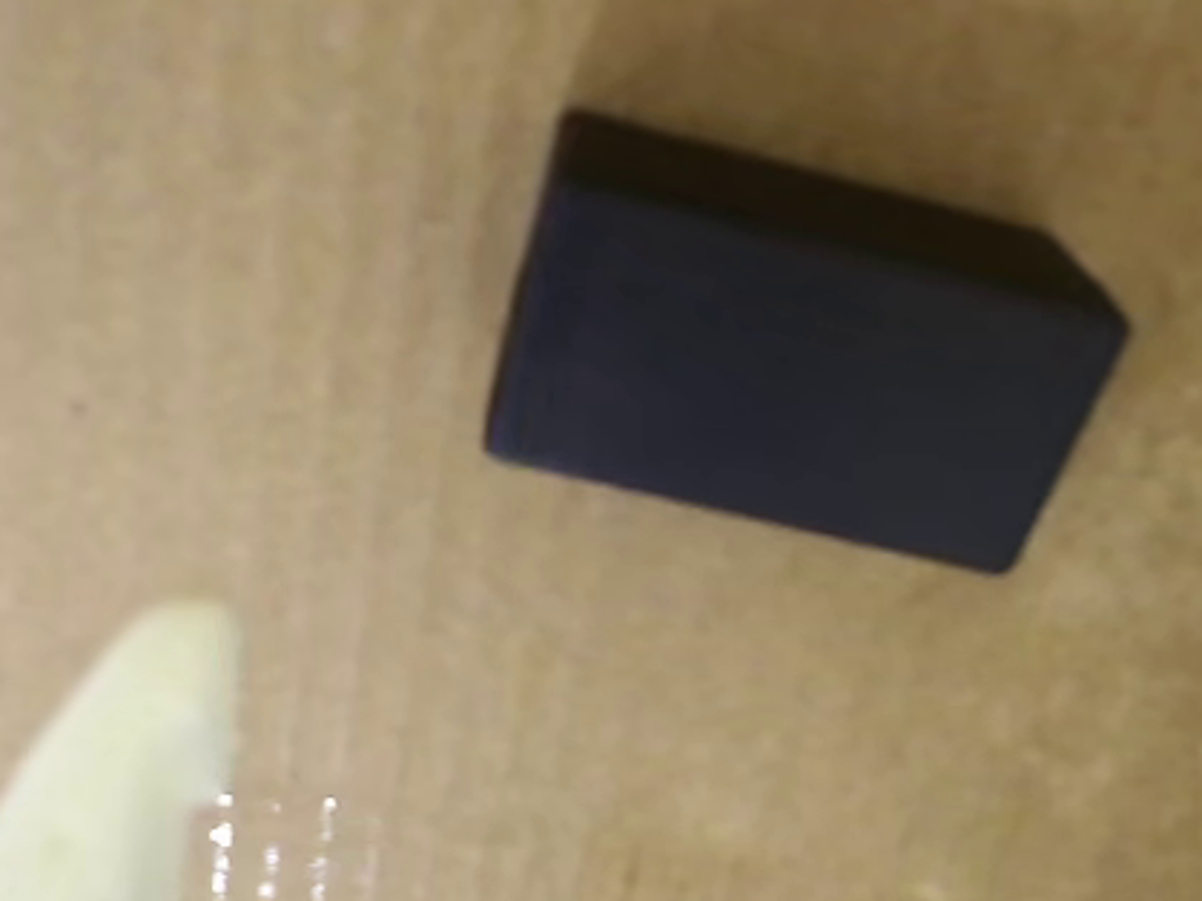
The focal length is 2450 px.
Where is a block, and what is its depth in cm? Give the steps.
Position in the image: (804, 345)
Edges: (517, 278), (1083, 427)
Size in pixels = sqrt((1083 - 517)^2 + (427 - 278)^2) = 585 px
Actual size ≈ 3.4 cm
Depth = focal length * actual size / size in pixels = 2450 * 3.4 / 585 = 14.2 cm
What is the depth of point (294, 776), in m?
0.183
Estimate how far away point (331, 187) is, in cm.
15.0
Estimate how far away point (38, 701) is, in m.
0.177
